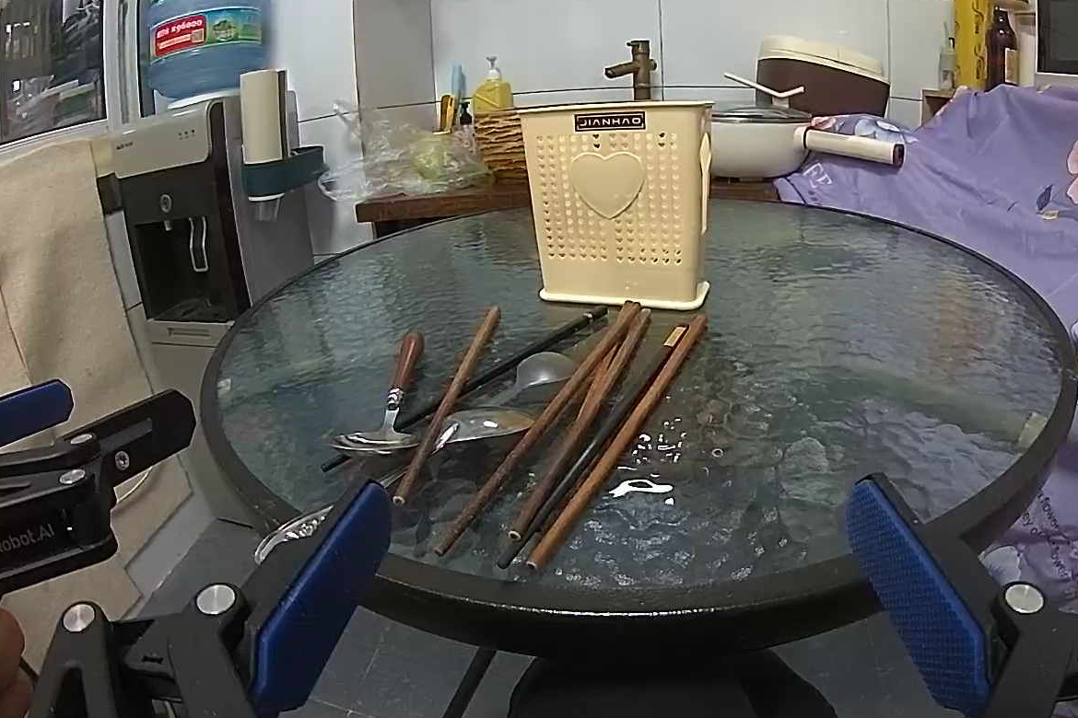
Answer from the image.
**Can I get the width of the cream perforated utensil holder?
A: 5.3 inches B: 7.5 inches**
A: 5.3 inches

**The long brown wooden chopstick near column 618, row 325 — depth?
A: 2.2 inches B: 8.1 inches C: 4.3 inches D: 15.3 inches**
D: 15.3 inches

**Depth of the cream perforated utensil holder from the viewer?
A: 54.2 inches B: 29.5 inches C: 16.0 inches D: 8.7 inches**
C: 16.0 inches

